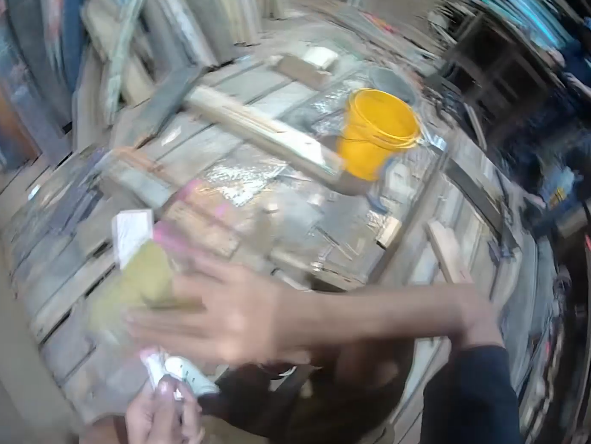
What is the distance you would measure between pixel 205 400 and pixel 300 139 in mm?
876

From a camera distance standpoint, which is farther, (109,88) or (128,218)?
(109,88)

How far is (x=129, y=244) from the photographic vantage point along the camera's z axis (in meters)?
0.19

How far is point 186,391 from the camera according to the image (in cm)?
17.8

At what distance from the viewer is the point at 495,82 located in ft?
4.33

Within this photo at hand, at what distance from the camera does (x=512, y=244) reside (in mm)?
1008

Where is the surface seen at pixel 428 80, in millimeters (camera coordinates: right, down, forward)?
(905, -946, 1410)

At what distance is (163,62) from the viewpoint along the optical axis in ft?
2.74

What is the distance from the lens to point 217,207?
2.579ft

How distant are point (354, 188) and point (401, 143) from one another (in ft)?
0.78

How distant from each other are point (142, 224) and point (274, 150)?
2.520 feet

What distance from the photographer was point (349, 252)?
836 millimetres

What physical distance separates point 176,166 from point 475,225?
119.0cm

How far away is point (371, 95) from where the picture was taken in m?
0.80

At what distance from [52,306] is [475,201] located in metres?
1.67

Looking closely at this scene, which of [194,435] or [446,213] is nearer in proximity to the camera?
[194,435]

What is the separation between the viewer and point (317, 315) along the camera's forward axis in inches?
8.25

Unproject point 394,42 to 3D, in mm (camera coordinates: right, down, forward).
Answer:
(786, -1376, 1572)

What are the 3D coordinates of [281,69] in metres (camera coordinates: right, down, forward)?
(-0.057, -0.745, 1.133)

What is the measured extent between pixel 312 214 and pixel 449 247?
50.4 cm
